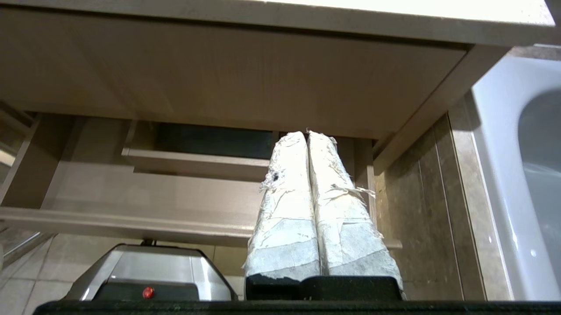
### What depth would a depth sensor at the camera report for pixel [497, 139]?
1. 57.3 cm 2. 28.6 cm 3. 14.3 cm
1

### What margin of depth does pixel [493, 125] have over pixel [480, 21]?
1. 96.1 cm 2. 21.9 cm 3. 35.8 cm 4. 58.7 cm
2

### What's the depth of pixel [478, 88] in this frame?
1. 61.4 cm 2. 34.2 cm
1

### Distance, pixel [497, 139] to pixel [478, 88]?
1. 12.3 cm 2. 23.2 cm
1

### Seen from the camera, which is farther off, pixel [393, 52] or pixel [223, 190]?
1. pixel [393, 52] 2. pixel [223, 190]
2

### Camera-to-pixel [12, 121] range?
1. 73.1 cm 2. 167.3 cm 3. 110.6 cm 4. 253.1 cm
1

